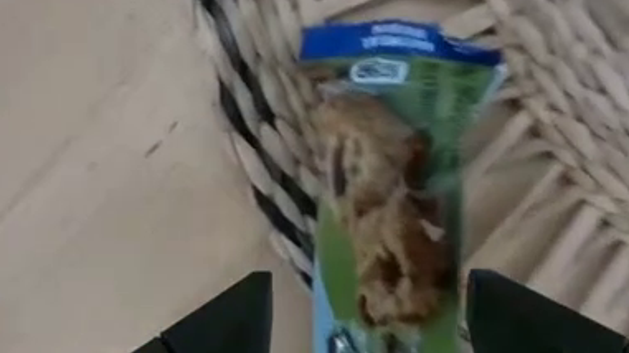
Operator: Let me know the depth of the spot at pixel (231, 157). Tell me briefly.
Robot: That's 12.8 centimetres.
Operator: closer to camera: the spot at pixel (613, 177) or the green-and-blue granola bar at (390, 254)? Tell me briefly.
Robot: The closer one is the green-and-blue granola bar at (390, 254).
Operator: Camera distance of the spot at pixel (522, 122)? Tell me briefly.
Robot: Its depth is about 12.6 centimetres.
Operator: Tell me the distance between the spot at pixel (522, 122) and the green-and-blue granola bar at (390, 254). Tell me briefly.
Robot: roughly 4.7 centimetres
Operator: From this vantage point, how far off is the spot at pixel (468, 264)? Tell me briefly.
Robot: 12.8 centimetres from the camera.
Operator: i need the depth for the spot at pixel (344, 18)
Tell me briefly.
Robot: The camera is 12.2 centimetres from the spot at pixel (344, 18).
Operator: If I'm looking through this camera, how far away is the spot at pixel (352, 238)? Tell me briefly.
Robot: Looks like 10.8 centimetres.
